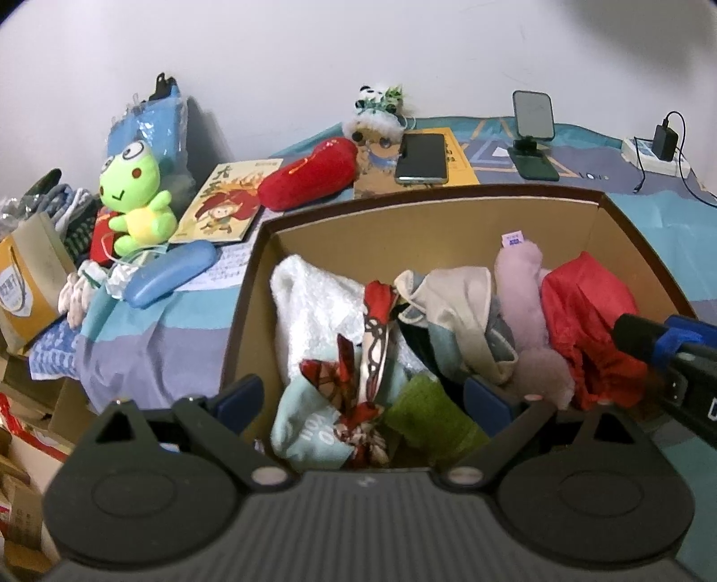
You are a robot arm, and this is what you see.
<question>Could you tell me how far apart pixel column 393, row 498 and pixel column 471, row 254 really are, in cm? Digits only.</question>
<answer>27</answer>
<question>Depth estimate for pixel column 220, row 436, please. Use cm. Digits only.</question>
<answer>7</answer>
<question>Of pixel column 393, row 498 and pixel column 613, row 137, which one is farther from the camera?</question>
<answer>pixel column 613, row 137</answer>
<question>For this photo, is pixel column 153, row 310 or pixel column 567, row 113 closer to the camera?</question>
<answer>pixel column 153, row 310</answer>
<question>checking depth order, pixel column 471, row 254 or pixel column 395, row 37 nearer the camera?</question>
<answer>pixel column 471, row 254</answer>
